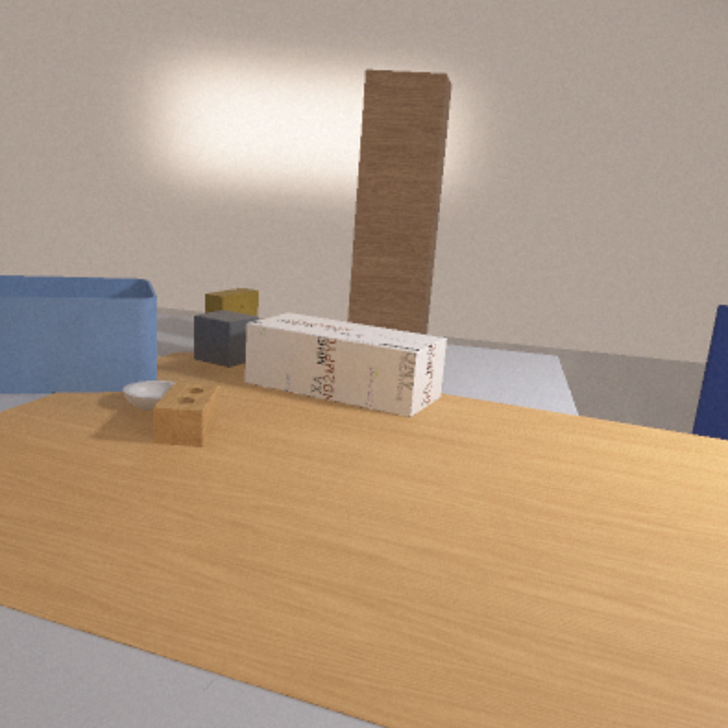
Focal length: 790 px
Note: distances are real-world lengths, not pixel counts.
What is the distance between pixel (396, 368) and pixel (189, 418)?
Approximately 18 centimetres
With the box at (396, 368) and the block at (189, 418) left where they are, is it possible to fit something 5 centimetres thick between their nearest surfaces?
Yes
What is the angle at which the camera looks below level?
Approximately 14°
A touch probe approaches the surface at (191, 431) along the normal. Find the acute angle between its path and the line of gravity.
Approximately 90°
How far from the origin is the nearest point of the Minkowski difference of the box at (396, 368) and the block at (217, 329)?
Approximately 4 centimetres
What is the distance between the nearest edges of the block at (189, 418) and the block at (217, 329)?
Approximately 15 centimetres
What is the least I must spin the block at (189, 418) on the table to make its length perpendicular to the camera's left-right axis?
Approximately 1°
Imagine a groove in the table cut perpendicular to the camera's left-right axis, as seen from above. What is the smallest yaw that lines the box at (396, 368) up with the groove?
Approximately 66°
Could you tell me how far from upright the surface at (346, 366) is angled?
Approximately 0°
